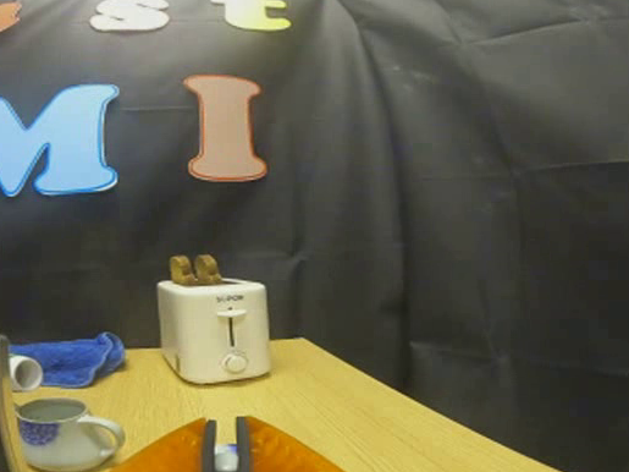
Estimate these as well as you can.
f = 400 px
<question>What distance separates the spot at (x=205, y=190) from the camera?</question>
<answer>72.0 centimeters.</answer>
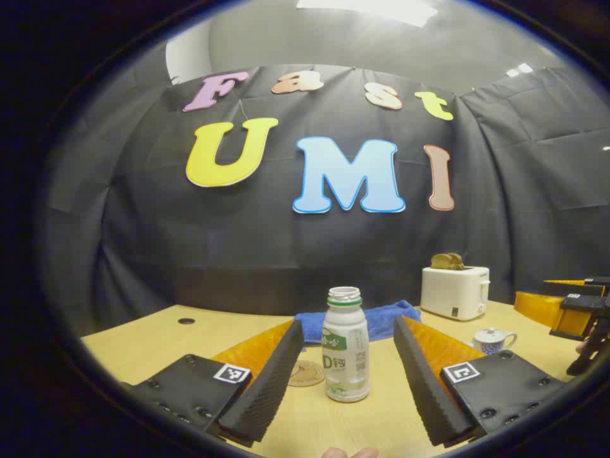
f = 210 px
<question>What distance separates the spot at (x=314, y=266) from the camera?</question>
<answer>65.7 centimeters.</answer>
